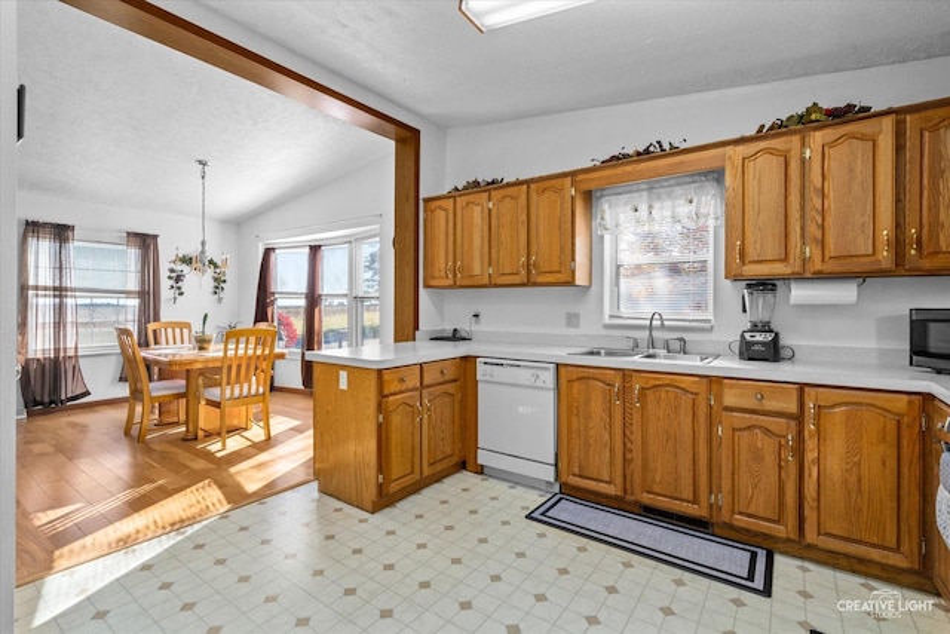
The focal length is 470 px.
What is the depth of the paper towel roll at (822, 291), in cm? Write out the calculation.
Edges: (789, 291), (858, 291)
Physical size ≈ 36.2 cm
Apparent size = 858 - 789 = 69 px
Depth = focal length * physical size / apparent size = 470 * 36.2 / 69 = 246.6 cm
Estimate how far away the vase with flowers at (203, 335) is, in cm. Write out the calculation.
Edges: (203, 315), (210, 347)
Physical size ≈ 32.2 cm
Apparent size = sqrt((210 - 203)^2 + (347 - 315)^2) = 33 px
Depth = focal length * physical size / apparent size = 470 * 32.2 / 33 = 458.6 cm
